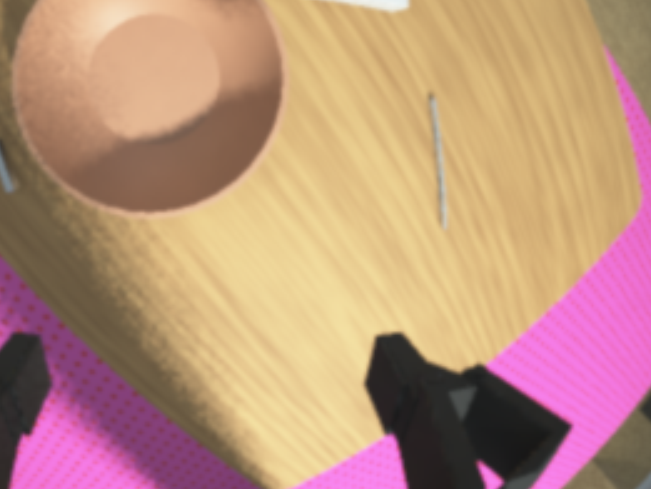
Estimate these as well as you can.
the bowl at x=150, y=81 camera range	198 millimetres.
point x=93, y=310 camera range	241 millimetres.
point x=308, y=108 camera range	232 millimetres.
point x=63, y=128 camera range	182 millimetres.
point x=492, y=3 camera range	240 millimetres.
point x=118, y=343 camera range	254 millimetres.
